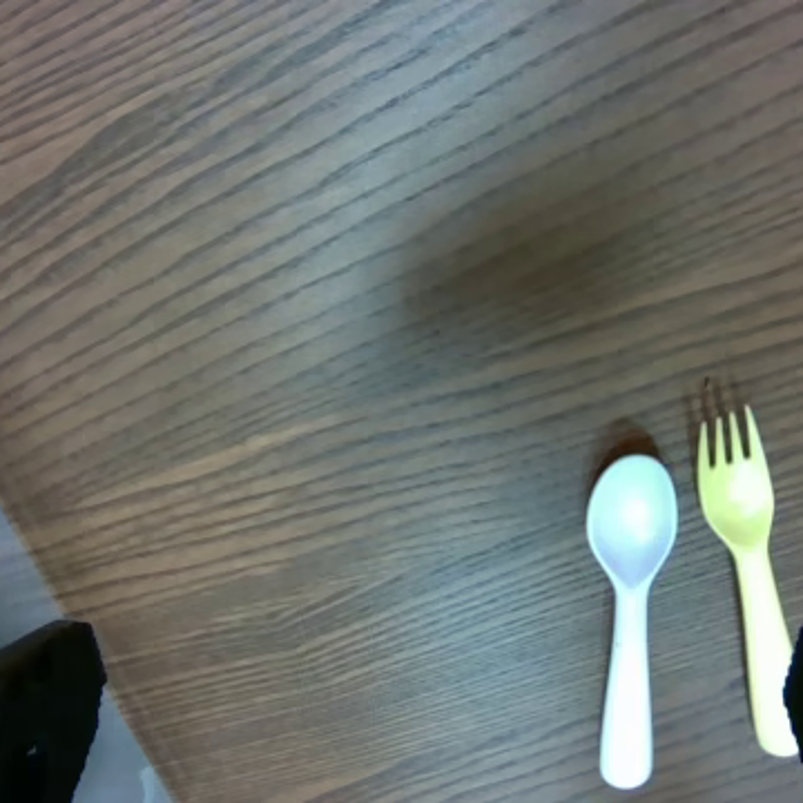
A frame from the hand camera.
**teleop check: sideways distance from claw to the green fork? I need it in cm. Roughly is fine.**
Right: 11 centimetres

**how far is the hand from the white spoon at the finger tips
I need it in cm. Roughly is fine.**
18 centimetres

**What's the approach-axis offset to the green fork from the fingertips? I need it in cm. Roughly is fine.**
15 centimetres

